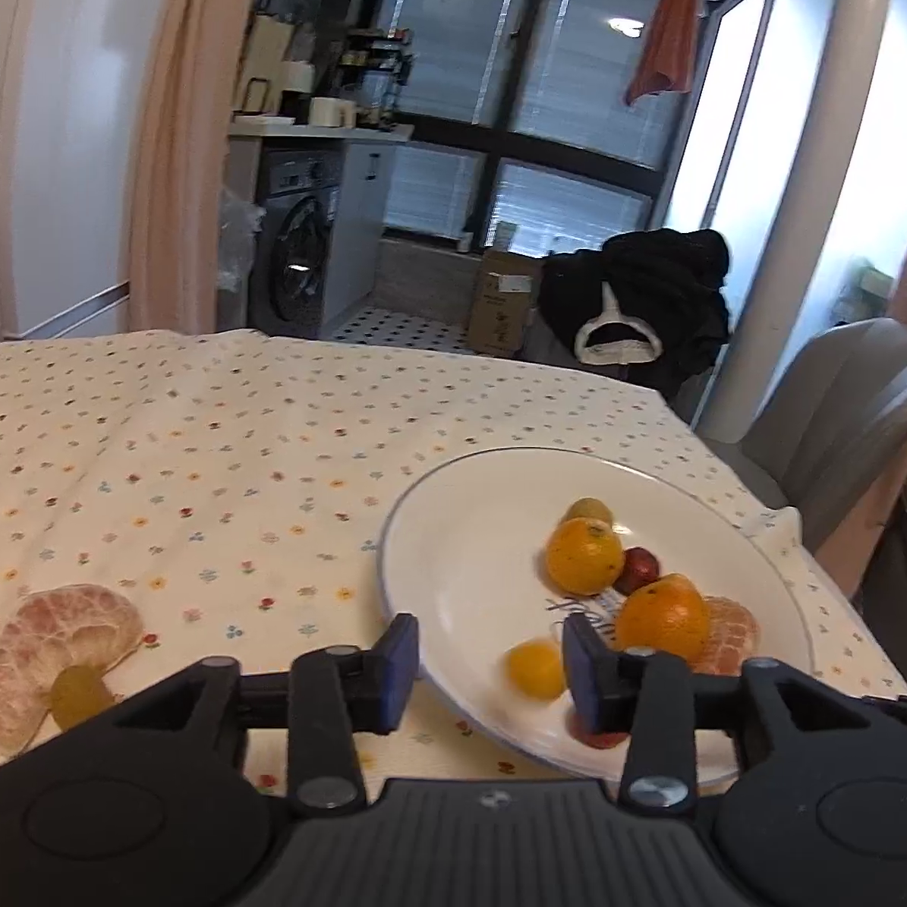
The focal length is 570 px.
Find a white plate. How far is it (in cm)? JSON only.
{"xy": [469, 533], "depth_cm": 27.8}
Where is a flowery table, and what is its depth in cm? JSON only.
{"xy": [196, 457], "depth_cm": 30.3}
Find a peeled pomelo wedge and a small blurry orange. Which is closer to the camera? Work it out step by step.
Peeled pomelo wedge: pixel (55, 654), depth ≈ 16.4 cm
Small blurry orange: pixel (535, 669), depth ≈ 21.4 cm
Comparison: 16.4 < 21.4
Closer: peeled pomelo wedge
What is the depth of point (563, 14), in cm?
190.0
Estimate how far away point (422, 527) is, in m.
0.26
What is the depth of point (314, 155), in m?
1.51
